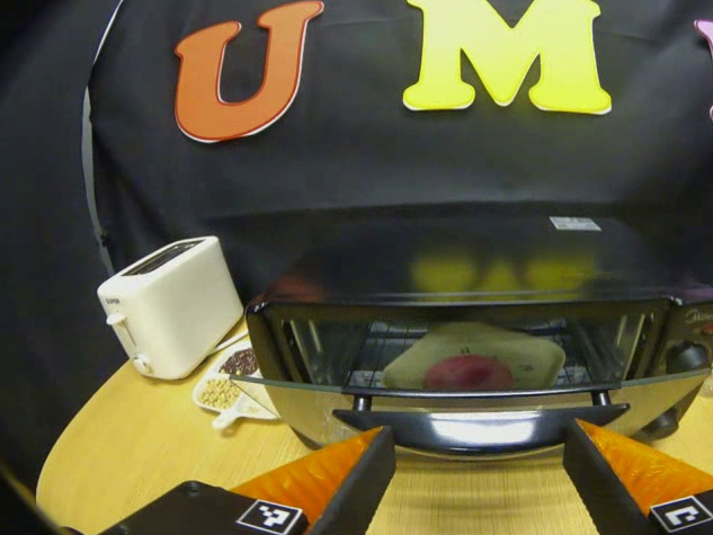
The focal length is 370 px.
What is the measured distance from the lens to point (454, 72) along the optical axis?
1.506 ft

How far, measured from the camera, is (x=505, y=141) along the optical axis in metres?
0.466

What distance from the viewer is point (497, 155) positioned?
18.71 inches

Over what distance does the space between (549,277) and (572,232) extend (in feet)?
0.418

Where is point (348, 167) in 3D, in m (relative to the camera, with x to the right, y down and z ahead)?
(-0.020, -0.172, 0.537)

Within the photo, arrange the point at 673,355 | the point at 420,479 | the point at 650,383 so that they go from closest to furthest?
the point at 650,383 < the point at 673,355 < the point at 420,479

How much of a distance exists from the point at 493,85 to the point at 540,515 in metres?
0.598

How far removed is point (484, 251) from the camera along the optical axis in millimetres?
259

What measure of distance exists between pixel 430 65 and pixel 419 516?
2.043 feet

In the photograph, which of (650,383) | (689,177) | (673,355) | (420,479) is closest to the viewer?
(650,383)

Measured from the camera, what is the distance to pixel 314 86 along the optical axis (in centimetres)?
51.6

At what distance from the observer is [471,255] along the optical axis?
0.254 meters

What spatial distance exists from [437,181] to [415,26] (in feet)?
0.989

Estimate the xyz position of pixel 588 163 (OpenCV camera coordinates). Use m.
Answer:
(0.334, -0.187, 0.438)

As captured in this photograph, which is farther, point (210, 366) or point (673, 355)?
point (210, 366)

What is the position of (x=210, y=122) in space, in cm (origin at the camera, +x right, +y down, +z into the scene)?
(-28.7, -28.4, 56.5)

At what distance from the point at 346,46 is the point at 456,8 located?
18.8cm

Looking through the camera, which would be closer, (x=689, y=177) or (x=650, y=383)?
(x=650, y=383)

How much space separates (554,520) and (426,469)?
121mm

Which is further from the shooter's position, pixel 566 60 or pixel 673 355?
pixel 566 60

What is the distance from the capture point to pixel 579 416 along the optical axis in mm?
117

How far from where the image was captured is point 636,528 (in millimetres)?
44

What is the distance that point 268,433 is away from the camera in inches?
13.48
